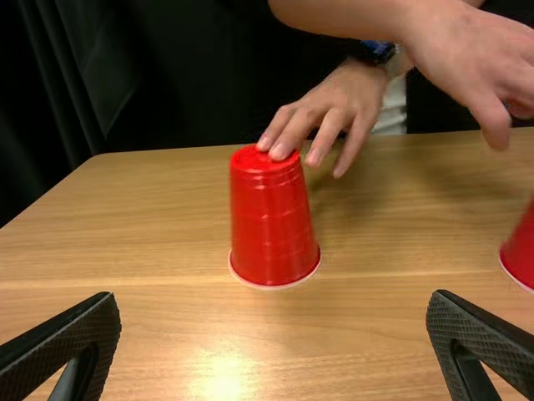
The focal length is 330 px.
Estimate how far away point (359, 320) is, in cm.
26.6
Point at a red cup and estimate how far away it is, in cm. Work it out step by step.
Position in the image: (275, 254)
Edges: (232, 216), (310, 217)
Span in pixels = sqrt((310 - 232)^2 + (217 - 216)^2) = 78 px
Physical span ≈ 7.0 cm
Depth = focal length * physical span / span in pixels = 330 * 7.0 / 78 = 29.6 cm
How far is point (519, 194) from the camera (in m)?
0.400
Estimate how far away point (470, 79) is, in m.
0.256
